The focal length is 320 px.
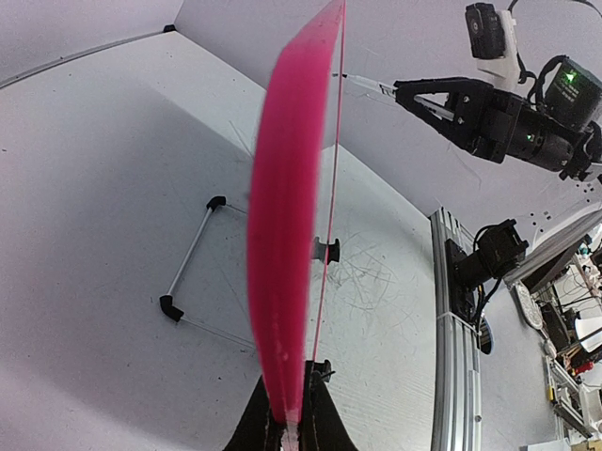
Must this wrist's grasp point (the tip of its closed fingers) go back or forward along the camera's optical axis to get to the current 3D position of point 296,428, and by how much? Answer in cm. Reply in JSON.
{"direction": "back", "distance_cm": 2.7}

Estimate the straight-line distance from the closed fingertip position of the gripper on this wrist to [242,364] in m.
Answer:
0.199

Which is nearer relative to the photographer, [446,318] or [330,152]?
[446,318]

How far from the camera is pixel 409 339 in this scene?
41.0 cm

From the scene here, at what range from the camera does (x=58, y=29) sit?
0.329 metres

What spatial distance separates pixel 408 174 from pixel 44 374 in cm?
70.0

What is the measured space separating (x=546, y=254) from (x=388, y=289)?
0.476 m

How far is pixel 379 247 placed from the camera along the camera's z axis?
49.8cm

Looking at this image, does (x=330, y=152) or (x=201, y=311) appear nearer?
(x=201, y=311)

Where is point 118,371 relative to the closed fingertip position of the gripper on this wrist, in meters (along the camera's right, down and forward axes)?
(-0.138, 0.068, 0.113)

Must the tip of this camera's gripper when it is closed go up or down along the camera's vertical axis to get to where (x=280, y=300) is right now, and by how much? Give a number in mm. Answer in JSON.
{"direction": "up", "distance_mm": 40}

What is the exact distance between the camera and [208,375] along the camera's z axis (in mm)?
247

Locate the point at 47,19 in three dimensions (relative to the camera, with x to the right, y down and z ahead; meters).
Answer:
(-0.346, -0.282, 0.295)

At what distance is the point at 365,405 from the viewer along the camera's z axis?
30.7 cm

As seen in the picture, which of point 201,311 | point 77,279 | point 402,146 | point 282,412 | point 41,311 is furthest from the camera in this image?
point 402,146

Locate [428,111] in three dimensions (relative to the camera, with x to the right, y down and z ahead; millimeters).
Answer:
(124, -99, 263)

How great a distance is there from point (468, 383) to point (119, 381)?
46.7cm

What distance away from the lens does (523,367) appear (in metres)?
0.548

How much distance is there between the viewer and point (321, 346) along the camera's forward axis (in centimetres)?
32.7

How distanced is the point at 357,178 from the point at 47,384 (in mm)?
563

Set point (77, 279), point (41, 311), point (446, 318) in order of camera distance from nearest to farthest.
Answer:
point (41, 311)
point (77, 279)
point (446, 318)

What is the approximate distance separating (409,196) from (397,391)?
469mm

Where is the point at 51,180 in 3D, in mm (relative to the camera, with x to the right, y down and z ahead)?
(-246, -39, 260)

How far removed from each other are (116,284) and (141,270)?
29 millimetres

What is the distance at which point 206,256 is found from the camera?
320mm

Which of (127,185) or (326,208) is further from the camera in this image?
(326,208)

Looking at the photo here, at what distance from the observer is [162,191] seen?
33.6 centimetres
